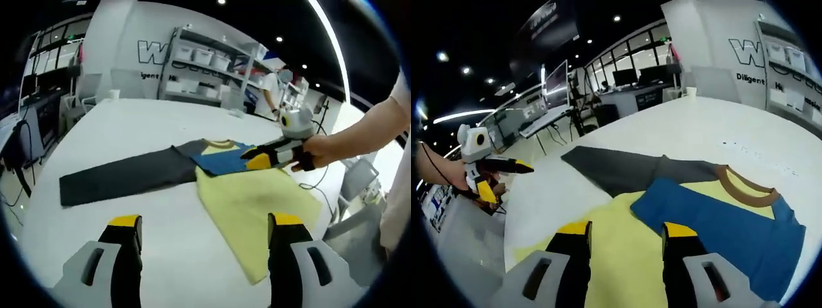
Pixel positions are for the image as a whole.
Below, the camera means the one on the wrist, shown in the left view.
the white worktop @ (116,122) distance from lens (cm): 44.8
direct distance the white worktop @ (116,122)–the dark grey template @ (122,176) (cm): 33.4
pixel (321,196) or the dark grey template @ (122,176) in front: dark grey template @ (122,176)
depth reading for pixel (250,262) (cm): 15.6
